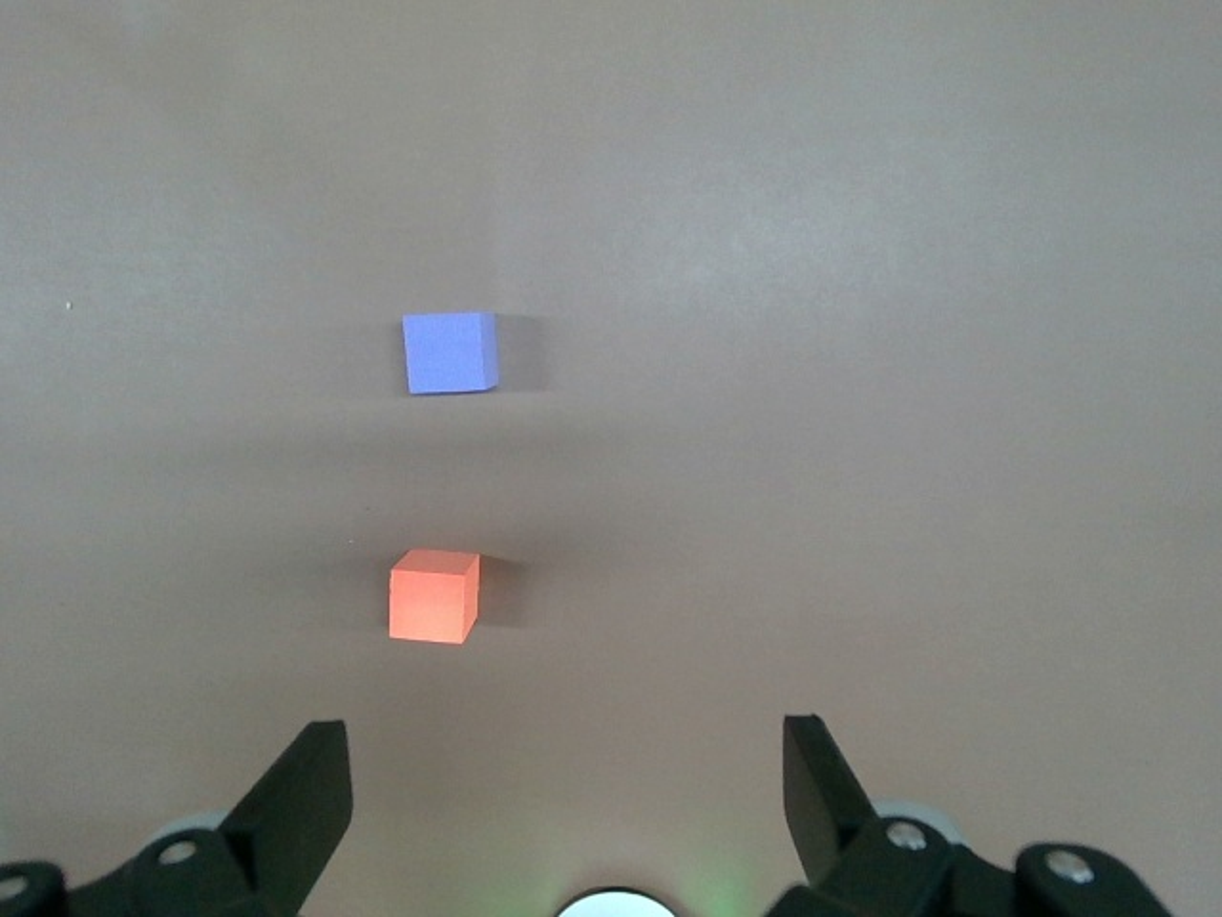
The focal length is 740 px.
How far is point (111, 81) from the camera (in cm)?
58.9
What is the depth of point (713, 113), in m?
0.578
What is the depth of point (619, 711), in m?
0.685
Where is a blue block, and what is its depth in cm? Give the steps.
Position in the image: (451, 344)
Edges: (450, 314), (450, 392)
Size in the image = 392 - 314 = 78 px
Physical size ≈ 6.0 cm
Depth = focal length * physical size / size in the image = 740 * 6.0 / 78 = 56.9 cm
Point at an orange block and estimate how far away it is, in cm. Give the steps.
Position in the image: (434, 583)
Edges: (430, 641), (436, 552)
Size in the image = sqrt((436 - 430)^2 + (641 - 552)^2) = 89 px
Physical size ≈ 7.6 cm
Depth = focal length * physical size / size in the image = 740 * 7.6 / 89 = 63.2 cm
